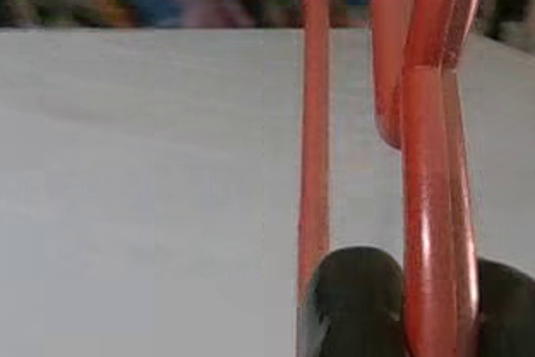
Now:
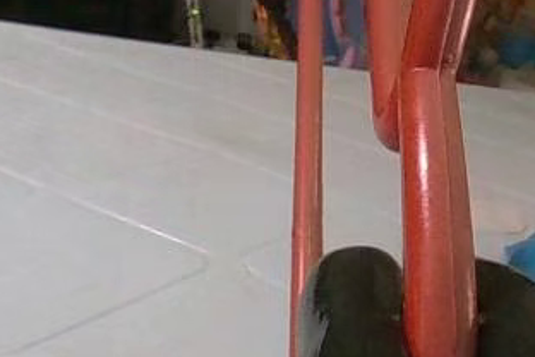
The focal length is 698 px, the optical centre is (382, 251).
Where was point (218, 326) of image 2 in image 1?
[100, 283]
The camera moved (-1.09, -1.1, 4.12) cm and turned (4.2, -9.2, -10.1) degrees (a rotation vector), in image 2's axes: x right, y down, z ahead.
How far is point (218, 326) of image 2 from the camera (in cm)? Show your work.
Same point in image 1: (100, 283)
Lens distortion: small
Corrected for the turn = (100, 283) rotated by (-4.2, 9.2, 10.1) degrees = (217, 293)
Disparity in y = 293 − 326 = -33 px
Pixels from centre = 293 − 251 = 42 px
Depth = (focal length × move down − pixels from centre × move ahead) / disparity = (698 × (-1.1) − 42 × 4.12) / (-33) = (-767.8 − 173.04) / (-33) = -940.84 / (-33) = 28.5 cm
